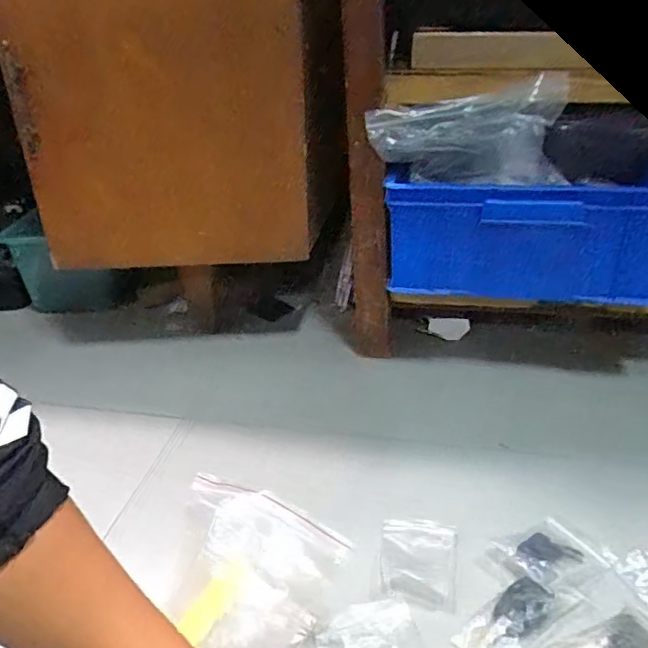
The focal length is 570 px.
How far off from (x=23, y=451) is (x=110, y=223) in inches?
23.57

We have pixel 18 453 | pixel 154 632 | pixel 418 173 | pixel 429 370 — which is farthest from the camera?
pixel 429 370

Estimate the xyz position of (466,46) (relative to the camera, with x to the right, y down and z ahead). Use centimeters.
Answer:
(17.5, -34.0, 70.0)

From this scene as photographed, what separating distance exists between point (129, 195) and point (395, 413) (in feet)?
1.536

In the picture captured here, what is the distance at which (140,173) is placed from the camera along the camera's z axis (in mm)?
746

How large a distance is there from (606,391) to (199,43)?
652mm

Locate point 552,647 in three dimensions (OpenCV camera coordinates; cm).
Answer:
(17.8, 25.2, 44.5)

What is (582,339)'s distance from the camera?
84.0 cm

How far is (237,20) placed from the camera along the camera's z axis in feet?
1.688

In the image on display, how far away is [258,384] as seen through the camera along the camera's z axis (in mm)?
857

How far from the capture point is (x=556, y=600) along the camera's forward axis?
47.6cm

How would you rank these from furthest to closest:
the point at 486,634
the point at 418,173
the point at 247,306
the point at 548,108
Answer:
the point at 247,306, the point at 418,173, the point at 548,108, the point at 486,634

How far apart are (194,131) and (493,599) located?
1.976 ft

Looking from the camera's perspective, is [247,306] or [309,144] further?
[247,306]

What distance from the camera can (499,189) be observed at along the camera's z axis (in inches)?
26.15

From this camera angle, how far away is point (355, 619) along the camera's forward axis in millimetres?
464

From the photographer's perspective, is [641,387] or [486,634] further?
[641,387]

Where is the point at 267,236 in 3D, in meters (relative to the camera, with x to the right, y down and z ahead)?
(-0.078, -0.121, 0.792)

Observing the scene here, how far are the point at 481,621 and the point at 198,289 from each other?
71.6 cm

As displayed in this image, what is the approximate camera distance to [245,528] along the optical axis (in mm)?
408

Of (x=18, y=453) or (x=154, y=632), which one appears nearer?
(x=18, y=453)

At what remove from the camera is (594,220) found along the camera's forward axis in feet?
2.177

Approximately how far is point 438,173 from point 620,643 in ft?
1.702
